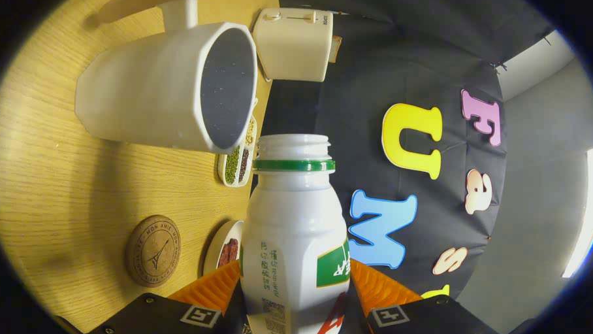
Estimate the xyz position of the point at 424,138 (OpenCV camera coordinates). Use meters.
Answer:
(0.464, -0.121, 0.672)

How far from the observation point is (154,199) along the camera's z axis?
0.17 meters

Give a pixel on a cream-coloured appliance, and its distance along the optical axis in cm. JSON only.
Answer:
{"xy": [293, 52], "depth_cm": 35.3}

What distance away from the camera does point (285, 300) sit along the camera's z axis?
0.08 meters

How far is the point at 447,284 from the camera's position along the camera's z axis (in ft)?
2.24

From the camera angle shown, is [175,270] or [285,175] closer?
[285,175]

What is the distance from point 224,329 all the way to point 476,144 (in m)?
1.01

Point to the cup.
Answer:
[168, 87]

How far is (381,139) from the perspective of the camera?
67.7cm

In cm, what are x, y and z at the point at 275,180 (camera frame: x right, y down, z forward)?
(-0.9, 0.6, 8.8)

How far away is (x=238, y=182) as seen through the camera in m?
0.36

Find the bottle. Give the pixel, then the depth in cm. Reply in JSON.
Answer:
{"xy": [293, 244], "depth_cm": 8.0}

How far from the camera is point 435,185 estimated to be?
675 mm

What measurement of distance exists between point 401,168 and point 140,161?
72.4 centimetres

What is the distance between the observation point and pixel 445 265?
68.1 centimetres

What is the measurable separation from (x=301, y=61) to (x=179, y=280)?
1.539ft

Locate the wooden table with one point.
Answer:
(51,191)

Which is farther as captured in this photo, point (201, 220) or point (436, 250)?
point (436, 250)

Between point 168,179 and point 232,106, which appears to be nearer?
point 232,106

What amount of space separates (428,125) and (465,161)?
0.815 ft

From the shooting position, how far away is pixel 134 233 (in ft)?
0.45

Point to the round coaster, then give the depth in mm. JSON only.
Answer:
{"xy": [153, 250], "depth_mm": 155}
